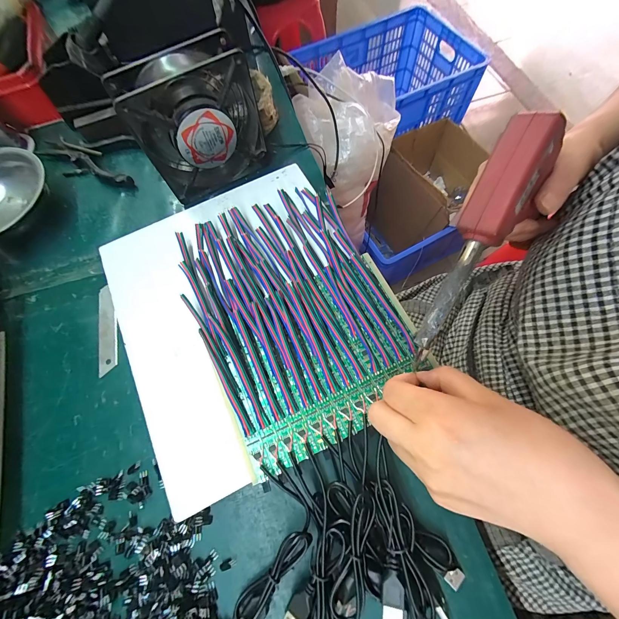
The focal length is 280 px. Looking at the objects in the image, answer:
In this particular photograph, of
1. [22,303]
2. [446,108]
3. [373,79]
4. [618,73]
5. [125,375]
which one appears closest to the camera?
[125,375]

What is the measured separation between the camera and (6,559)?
0.719 feet

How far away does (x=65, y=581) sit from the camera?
213mm

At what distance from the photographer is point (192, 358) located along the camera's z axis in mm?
237

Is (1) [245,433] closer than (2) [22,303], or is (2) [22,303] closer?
(1) [245,433]

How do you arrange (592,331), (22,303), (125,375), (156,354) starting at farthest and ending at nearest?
(22,303) → (125,375) → (156,354) → (592,331)

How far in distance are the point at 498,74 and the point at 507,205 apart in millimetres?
1868

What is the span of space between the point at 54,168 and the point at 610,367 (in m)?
0.57

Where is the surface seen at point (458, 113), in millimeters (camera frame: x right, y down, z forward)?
(562, -737, 1057)

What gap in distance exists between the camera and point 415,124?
3.299ft

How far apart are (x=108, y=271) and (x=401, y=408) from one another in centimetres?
28.4

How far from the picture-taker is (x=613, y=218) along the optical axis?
172mm

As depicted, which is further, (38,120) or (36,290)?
(38,120)

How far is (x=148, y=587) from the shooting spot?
0.678 ft

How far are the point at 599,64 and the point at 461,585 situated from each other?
2.30 m

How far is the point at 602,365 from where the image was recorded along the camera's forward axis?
0.15 meters

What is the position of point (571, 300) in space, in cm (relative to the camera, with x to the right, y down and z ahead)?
(17.2, -0.6, 18.5)

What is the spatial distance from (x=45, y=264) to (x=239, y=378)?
0.901ft

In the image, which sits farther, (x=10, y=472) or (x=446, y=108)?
(x=446, y=108)

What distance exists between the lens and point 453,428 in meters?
0.15

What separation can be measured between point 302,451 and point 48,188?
0.42 metres

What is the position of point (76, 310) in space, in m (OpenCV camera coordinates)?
(-0.245, 0.001, 0.295)

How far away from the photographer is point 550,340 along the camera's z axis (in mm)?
188
